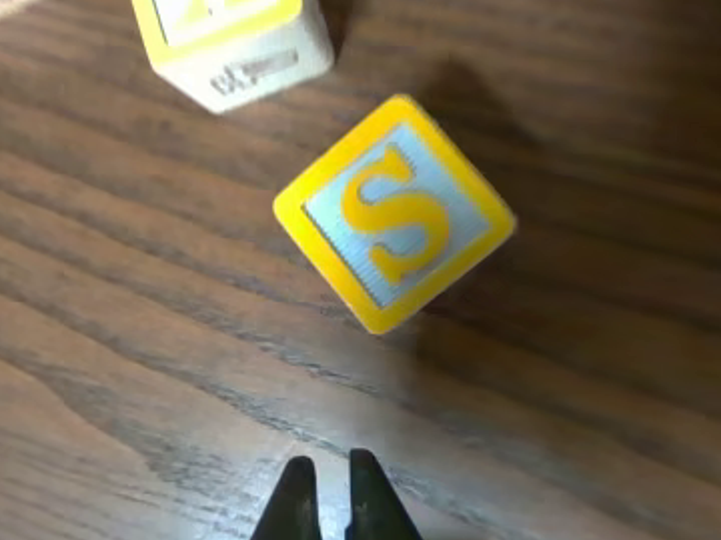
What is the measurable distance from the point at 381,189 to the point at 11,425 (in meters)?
0.11

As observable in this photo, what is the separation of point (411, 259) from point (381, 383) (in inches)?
1.57

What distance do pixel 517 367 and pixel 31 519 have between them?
4.70 inches

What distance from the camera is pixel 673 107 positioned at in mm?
131

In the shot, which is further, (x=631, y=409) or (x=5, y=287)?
(x=5, y=287)

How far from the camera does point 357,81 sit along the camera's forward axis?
0.462ft

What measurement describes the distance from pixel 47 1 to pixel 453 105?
10.2 centimetres

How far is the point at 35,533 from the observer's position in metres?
0.15

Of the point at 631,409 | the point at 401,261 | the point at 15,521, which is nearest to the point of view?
the point at 401,261

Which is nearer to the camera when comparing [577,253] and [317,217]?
[317,217]

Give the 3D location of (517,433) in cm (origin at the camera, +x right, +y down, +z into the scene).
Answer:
(3.1, 3.3, 13.4)

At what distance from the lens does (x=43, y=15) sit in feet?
0.51

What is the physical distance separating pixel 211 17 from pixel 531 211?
0.07 metres

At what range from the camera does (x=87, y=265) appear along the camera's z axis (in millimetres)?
150

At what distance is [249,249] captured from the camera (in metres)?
0.14

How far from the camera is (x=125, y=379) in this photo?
0.484 feet

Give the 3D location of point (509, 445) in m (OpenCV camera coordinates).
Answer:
(0.030, 0.035, 0.134)

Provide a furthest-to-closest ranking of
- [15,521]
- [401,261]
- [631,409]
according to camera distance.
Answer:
[15,521]
[631,409]
[401,261]

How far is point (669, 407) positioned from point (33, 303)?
142 mm

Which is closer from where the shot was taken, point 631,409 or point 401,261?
point 401,261

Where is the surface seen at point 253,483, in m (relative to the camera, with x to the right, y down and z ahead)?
(-0.024, 0.047, 0.142)

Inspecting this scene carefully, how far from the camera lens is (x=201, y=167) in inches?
5.75

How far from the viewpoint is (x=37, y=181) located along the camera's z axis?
15.3cm
